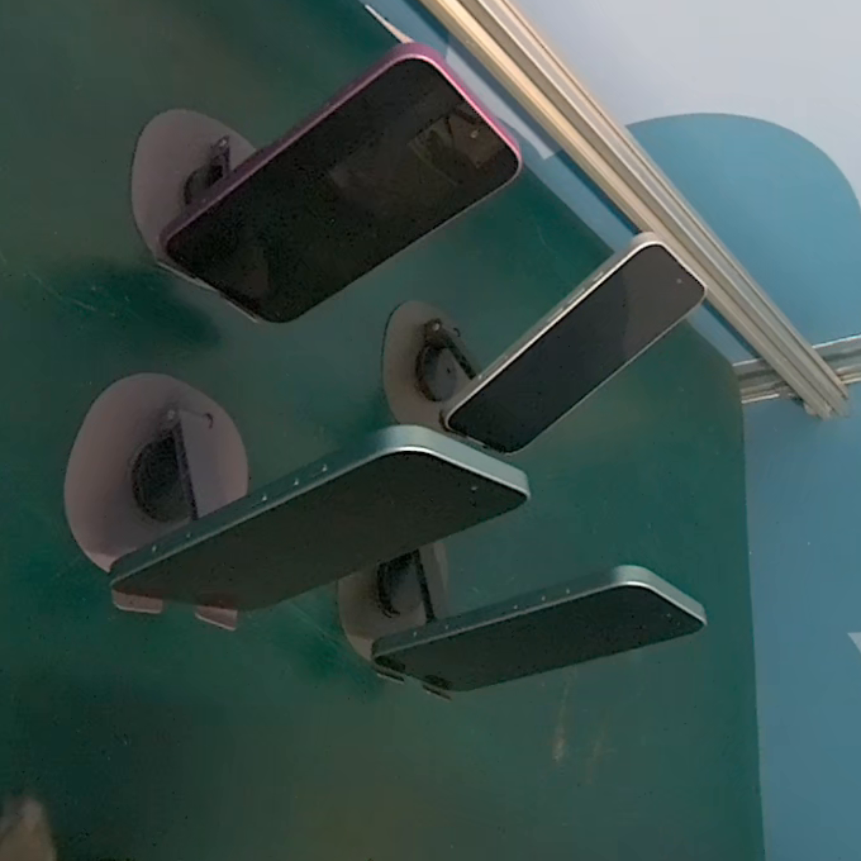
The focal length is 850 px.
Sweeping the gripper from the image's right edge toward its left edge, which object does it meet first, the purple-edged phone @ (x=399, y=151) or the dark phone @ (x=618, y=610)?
The dark phone
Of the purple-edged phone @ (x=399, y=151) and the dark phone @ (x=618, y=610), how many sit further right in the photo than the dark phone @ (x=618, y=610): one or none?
None
